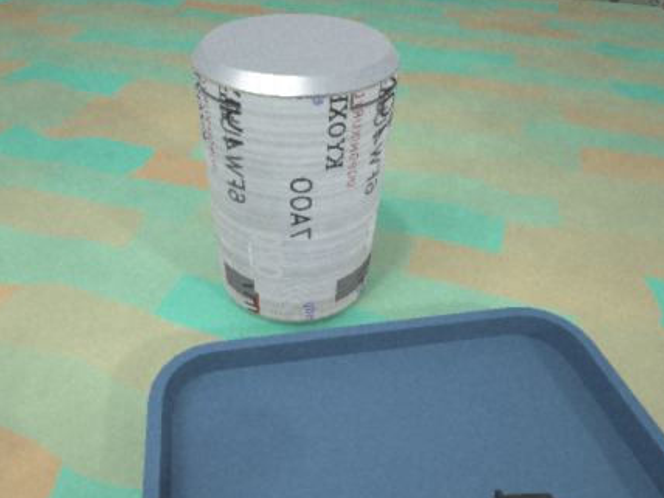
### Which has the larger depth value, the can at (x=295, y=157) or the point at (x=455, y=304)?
Of the can at (x=295, y=157) and the point at (x=455, y=304), the more distant from the viewpoint is the point at (x=455, y=304).

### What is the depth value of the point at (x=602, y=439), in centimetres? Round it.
The z-distance from the camera to the point at (x=602, y=439) is 18 centimetres.

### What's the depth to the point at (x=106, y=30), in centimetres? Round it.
From the viewpoint of this photo, the point at (x=106, y=30) is 54 centimetres away.

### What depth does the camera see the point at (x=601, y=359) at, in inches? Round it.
In camera coordinates, the point at (x=601, y=359) has a depth of 8 inches.

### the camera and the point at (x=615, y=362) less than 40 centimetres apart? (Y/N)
Y

